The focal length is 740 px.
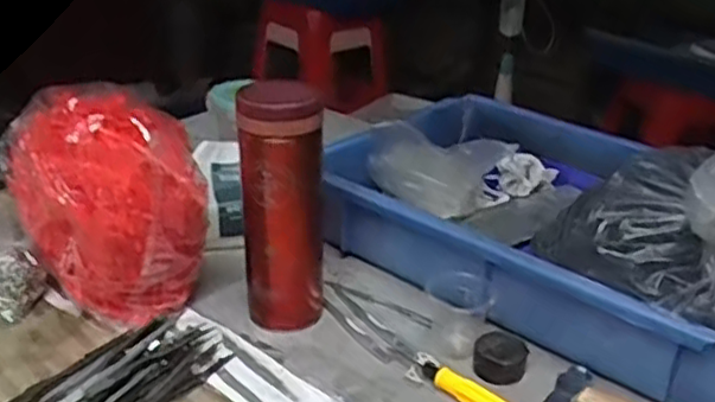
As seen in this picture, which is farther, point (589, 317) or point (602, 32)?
point (602, 32)

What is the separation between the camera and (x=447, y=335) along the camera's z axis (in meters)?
0.582

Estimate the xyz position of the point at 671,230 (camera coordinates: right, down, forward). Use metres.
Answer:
(0.214, 0.020, 0.495)

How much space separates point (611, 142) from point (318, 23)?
1.658 m

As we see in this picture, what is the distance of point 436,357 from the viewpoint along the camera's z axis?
1.820 feet

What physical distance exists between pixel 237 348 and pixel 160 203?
0.423ft

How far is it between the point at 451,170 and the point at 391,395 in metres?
0.261

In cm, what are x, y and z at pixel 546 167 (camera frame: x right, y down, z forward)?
(21.4, -3.8, 83.0)

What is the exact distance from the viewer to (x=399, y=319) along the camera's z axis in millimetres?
598

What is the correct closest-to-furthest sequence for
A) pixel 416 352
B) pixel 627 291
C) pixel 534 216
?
pixel 627 291 → pixel 416 352 → pixel 534 216

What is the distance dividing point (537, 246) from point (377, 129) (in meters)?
0.200

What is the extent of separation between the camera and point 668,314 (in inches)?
18.62

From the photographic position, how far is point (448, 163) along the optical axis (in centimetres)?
70.9

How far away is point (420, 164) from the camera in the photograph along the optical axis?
0.708m

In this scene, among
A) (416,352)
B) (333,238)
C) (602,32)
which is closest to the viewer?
(416,352)

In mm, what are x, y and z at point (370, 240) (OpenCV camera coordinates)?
(12, 35, 650)

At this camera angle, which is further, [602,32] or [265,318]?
[602,32]

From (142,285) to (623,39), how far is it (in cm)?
177.2

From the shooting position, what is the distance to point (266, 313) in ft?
1.912

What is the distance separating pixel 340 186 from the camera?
64.5 cm

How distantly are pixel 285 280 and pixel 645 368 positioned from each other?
0.891 ft

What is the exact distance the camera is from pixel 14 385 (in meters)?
0.513
